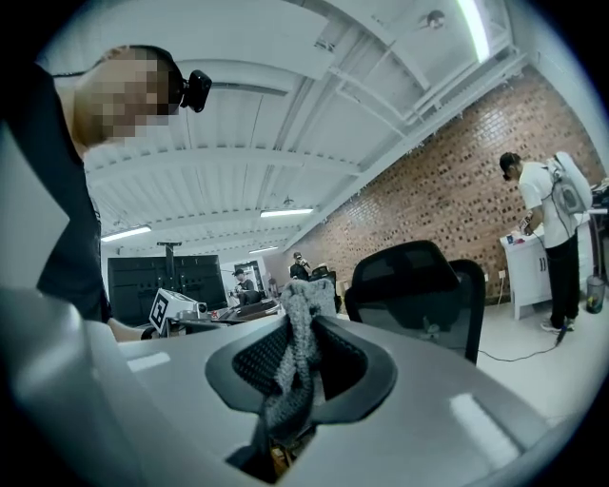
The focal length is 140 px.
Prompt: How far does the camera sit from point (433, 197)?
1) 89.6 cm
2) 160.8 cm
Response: 2

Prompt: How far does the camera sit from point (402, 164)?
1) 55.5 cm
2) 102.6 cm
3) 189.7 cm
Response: 3

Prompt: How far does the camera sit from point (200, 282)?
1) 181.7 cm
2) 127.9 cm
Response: 2

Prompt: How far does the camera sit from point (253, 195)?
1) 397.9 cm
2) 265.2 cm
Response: 2

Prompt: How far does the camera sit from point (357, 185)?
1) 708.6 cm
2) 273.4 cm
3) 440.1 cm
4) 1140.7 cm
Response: 2

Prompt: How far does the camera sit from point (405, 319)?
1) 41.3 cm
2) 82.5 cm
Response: 1

